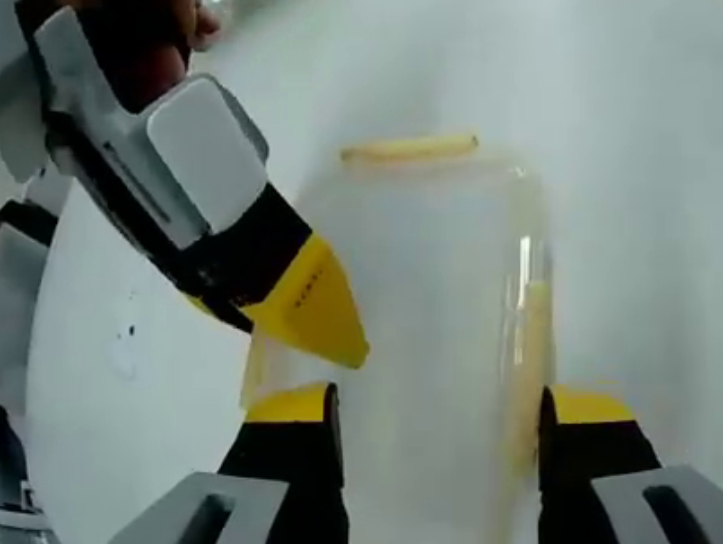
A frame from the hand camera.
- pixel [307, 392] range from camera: 4 inches.
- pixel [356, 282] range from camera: 9 inches.
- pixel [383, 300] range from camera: 9 inches.
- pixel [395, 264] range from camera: 9 inches.
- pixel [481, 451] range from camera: 7 inches.
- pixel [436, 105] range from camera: 10 inches.
